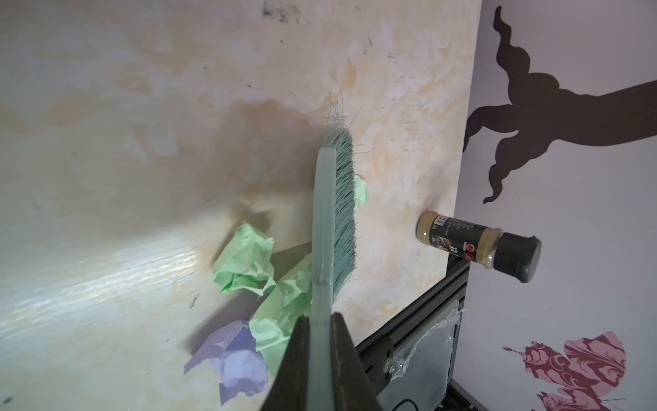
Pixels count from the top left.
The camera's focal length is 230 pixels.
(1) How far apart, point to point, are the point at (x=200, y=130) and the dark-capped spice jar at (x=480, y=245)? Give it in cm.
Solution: Approx. 26.1cm.
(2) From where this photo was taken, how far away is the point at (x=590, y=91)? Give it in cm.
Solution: Approx. 25.8cm.
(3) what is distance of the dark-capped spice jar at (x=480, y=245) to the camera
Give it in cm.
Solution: Approx. 22.9cm.
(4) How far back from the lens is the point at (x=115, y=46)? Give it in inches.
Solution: Approx. 4.1in.
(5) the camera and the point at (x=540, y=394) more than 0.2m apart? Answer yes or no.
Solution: Yes.
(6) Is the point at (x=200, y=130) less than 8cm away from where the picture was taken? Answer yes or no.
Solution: No.
